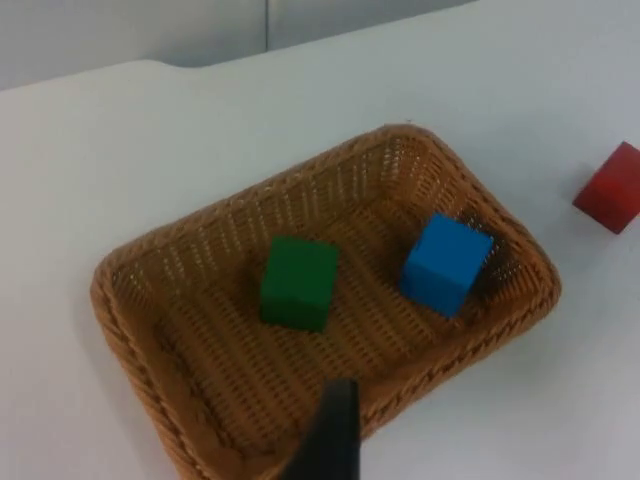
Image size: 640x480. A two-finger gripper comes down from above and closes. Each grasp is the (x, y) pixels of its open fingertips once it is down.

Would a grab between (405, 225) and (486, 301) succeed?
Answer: Yes

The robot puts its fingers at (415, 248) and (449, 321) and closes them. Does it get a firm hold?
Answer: No

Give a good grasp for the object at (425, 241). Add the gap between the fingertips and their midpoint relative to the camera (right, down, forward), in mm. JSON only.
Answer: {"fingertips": [[399, 247], [483, 290]], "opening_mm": 71, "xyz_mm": [89, 13, 470]}

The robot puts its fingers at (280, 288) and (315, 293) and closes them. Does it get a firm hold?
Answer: No

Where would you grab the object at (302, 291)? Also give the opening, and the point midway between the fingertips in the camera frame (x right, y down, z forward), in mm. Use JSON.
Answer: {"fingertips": [[250, 280], [344, 298]], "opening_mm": 71, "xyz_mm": [-20, 28, 452]}

